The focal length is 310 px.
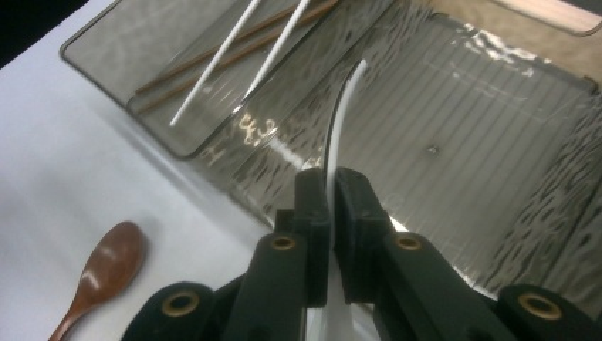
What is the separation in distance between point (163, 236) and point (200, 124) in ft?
0.336

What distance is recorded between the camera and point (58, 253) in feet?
0.834

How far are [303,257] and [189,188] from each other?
0.217 m

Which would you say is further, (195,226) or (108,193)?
(108,193)

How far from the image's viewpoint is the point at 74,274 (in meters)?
0.246

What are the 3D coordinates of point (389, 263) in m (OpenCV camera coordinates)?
(0.019, 0.020, 0.066)

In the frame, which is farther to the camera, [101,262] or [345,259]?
[101,262]

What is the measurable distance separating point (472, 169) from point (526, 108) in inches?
2.86

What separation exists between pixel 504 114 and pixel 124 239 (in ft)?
1.031

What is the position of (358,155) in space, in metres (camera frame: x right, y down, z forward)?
(0.047, -0.012, 0.251)

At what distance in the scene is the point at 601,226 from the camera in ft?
0.470

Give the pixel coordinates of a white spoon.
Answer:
(338, 115)

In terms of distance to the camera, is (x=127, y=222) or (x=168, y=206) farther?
(x=168, y=206)

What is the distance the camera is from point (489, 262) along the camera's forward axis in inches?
8.33

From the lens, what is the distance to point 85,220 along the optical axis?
0.262 meters

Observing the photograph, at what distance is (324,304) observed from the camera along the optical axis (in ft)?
0.256

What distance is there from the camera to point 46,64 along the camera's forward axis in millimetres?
333

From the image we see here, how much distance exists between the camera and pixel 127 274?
0.749 feet
